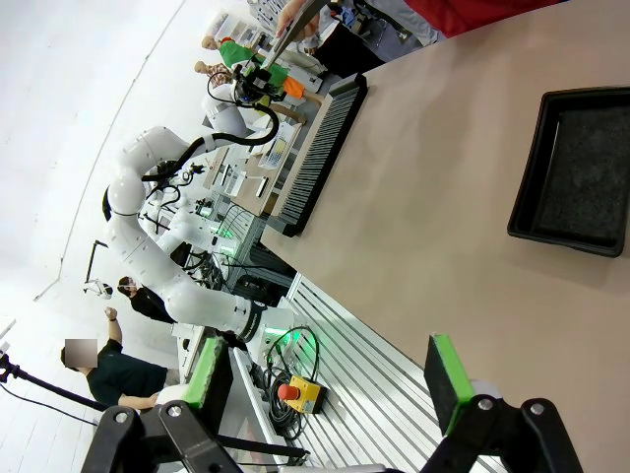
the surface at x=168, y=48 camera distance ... 4.55 m
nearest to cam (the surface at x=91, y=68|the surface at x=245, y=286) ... the surface at x=245, y=286
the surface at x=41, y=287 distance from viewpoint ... 4.08 m
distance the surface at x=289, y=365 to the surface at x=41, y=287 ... 5.04 m
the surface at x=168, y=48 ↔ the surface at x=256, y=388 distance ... 5.33 m
